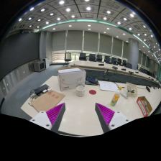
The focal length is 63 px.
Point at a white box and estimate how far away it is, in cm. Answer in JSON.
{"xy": [71, 78], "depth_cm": 68.8}
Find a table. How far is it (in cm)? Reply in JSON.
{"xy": [86, 115], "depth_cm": 45.4}
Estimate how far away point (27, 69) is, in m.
2.631
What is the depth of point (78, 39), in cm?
440.2
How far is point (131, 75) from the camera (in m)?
1.799
